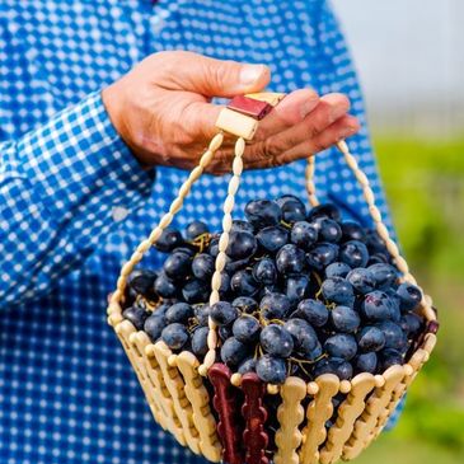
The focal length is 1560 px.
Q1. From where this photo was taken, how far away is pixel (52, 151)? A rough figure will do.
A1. 106 centimetres

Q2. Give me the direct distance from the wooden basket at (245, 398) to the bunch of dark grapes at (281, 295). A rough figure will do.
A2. 7 centimetres

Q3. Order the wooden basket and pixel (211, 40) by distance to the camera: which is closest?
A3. the wooden basket

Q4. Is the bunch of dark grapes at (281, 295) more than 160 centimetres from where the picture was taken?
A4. no

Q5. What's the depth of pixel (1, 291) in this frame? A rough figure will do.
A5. 111 centimetres

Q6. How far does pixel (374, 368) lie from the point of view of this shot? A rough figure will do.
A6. 102 centimetres

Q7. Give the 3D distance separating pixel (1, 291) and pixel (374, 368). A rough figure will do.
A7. 28 centimetres

